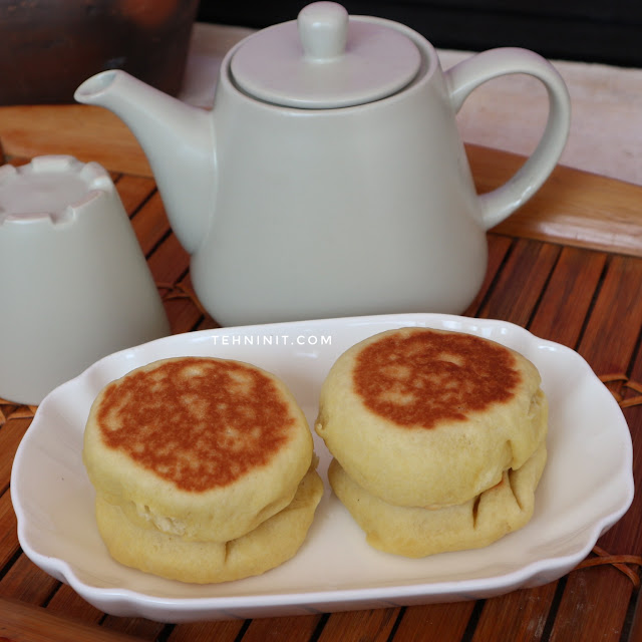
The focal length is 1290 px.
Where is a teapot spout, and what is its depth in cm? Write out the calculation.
Position in the image: (165, 145)
Opposite edges: (116, 69), (209, 216)
Size in the image = sqrt((209 - 116)^2 + (216 - 69)^2) = 174 px
True size: about 7.4 cm
Distance = focal length * true size / size in the image = 1290 * 7.4 / 174 = 54.9 cm
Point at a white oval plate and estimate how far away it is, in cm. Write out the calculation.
Position in the image: (332, 535)
Opposite edges: (16, 505), (628, 469)
Size in the image = sqrt((628 - 16)^2 + (505 - 469)^2) = 613 px
True size: about 23.0 cm
Distance = focal length * true size / size in the image = 1290 * 23.0 / 613 = 48.4 cm
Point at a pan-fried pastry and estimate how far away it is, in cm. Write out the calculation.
Position in the image: (198, 447)
Opposite edges: (85, 445), (312, 449)
Size in the image = sqrt((312 - 85)^2 + (449 - 445)^2) = 227 px
True size: about 8.2 cm
Distance = focal length * true size / size in the image = 1290 * 8.2 / 227 = 46.6 cm
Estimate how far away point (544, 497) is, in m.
0.492
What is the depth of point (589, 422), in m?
0.504
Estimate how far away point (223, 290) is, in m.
0.570
